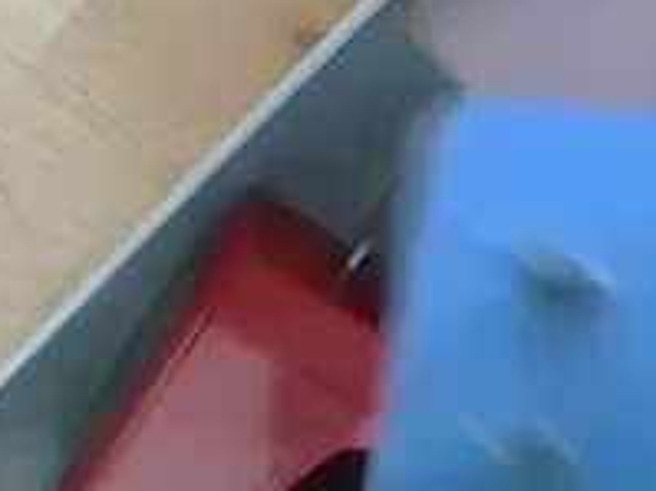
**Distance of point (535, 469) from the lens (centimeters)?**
That's 8.4cm.

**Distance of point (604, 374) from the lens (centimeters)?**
That's 8.3cm.

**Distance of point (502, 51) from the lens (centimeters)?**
That's 12.4cm.

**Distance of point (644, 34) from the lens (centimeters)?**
That's 12.1cm.

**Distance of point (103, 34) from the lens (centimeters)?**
That's 15.9cm.

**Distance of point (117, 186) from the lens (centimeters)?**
That's 16.6cm.

